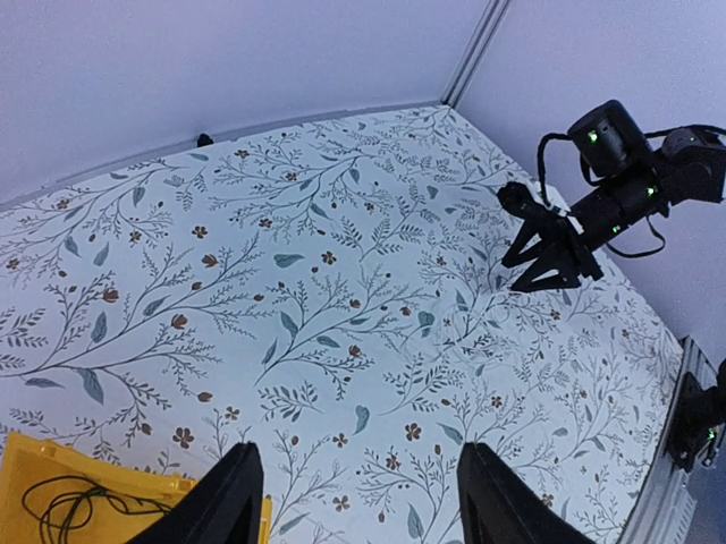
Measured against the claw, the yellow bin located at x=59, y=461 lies left.
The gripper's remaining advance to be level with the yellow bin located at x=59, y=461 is 3.3 centimetres.
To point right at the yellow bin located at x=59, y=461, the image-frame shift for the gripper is down.
